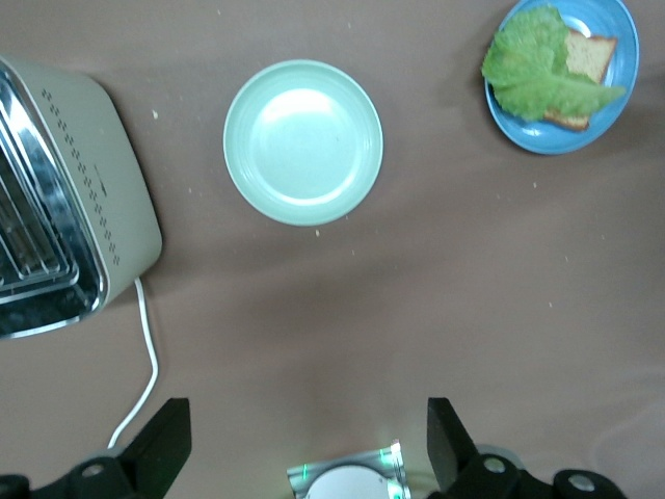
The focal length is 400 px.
Q1. Which direction, left or right, aligns the end effector with the mint-green plate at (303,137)? Tell me briefly.
A1. Left, as far as I can tell.

Q2. Could you tell me how far to the left or right the toaster is from the fingers in m? Tell me briefly.
A2. 0.221 meters to the left, roughly.

Q3. Gripper-frame vertical error to the mint-green plate in m? Tell me briefly.
A3. Just 0.180 meters up.

Q4. Forward distance along the gripper's pointing direction, fingertips to the mint-green plate in m? Tell me briefly.
A4. 0.371 meters along the approach axis.

Q5. vertical offset of the toaster from the tool axis in the end effector's frame in m? Answer in a sentence.
A5. Nudge it 0.067 meters up.

Q6. Teleop check — nudging the hand 0.09 meters forward, would it still be short of the toaster?
A6. Yep

